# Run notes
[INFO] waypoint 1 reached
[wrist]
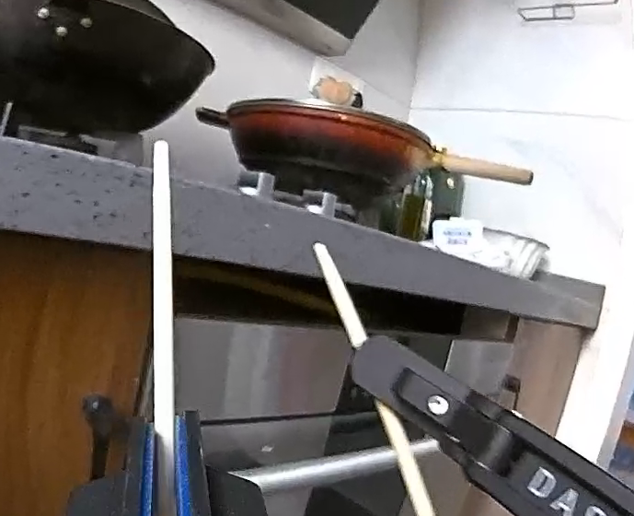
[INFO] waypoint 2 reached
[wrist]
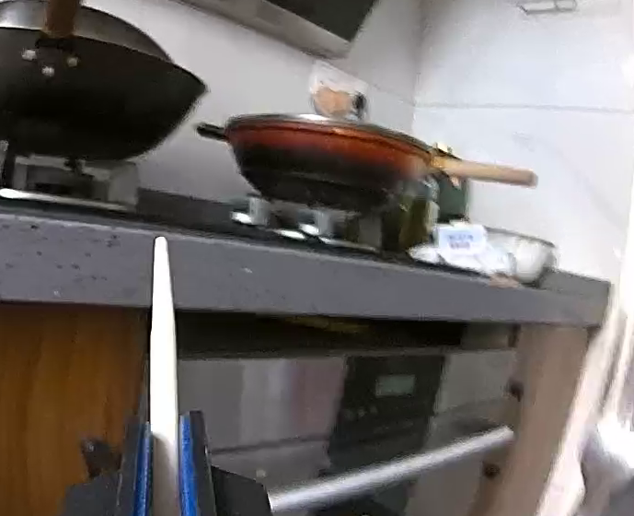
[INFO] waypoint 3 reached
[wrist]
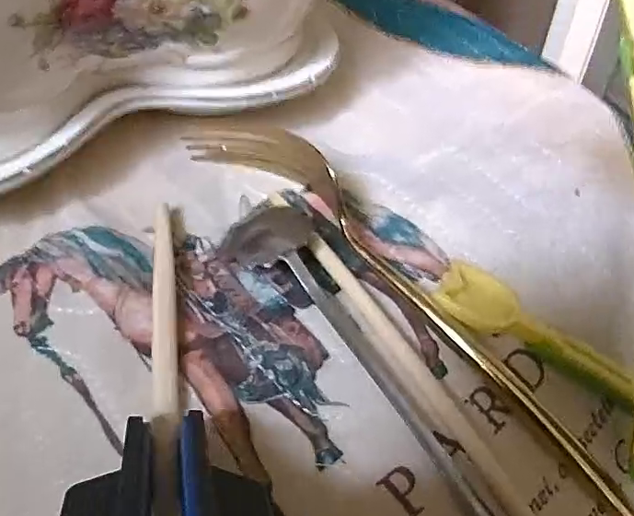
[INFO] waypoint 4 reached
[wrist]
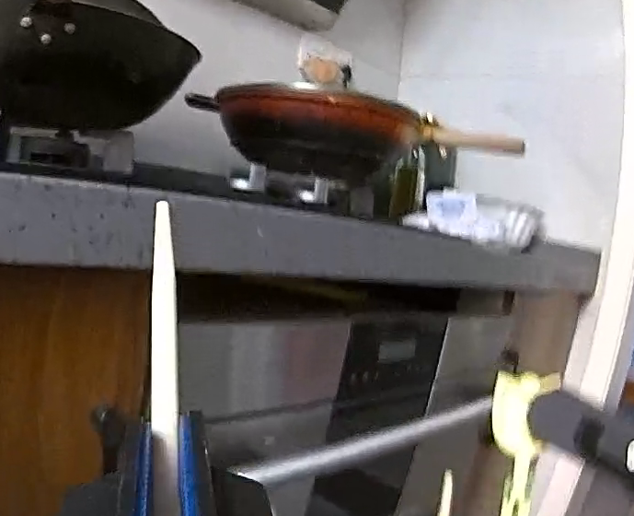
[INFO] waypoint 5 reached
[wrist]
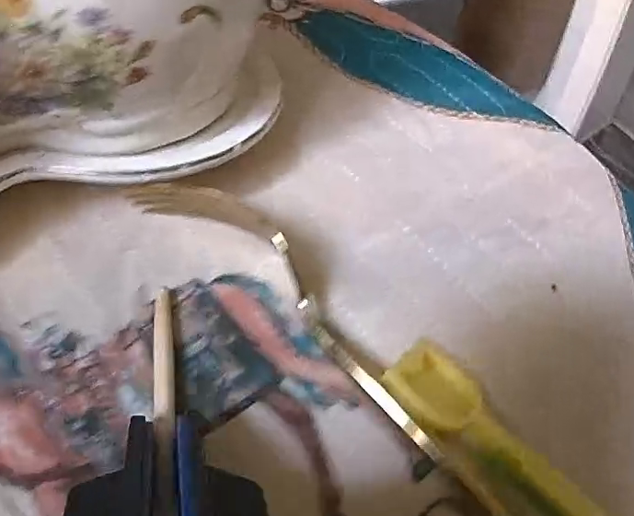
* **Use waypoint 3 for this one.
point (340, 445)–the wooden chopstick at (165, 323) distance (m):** 0.05
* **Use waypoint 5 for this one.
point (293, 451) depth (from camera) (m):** 0.13
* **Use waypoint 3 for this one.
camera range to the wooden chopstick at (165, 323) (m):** 0.14
